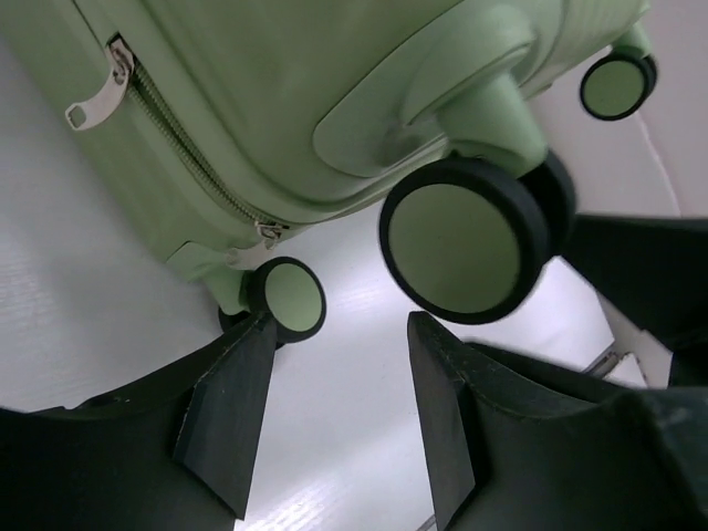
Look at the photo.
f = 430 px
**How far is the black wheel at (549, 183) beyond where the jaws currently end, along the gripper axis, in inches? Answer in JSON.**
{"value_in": 1.0}

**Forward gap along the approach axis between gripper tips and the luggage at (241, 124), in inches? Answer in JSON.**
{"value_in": 2.1}

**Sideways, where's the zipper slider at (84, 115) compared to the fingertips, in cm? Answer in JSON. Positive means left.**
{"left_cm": 11.5}

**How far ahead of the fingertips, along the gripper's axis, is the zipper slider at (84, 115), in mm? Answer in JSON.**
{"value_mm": 92}

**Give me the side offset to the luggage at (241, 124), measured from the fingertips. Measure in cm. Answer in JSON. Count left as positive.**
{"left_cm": 3.4}

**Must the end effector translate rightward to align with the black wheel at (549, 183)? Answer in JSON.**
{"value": true}

